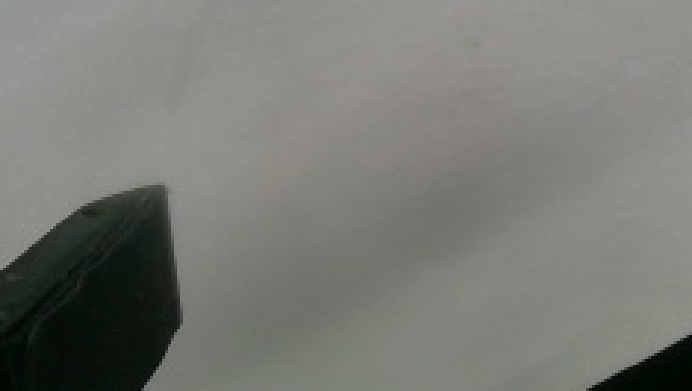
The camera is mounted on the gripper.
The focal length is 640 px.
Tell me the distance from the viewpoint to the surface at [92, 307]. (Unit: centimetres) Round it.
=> about 8 cm
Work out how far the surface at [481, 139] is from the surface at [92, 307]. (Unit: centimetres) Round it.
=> about 10 cm
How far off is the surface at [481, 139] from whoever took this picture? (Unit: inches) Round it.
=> about 6 in
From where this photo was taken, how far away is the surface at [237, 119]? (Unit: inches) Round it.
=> about 6 in
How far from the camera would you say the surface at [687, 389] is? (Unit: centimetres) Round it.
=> about 21 cm
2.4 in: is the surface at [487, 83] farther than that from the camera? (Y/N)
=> Y
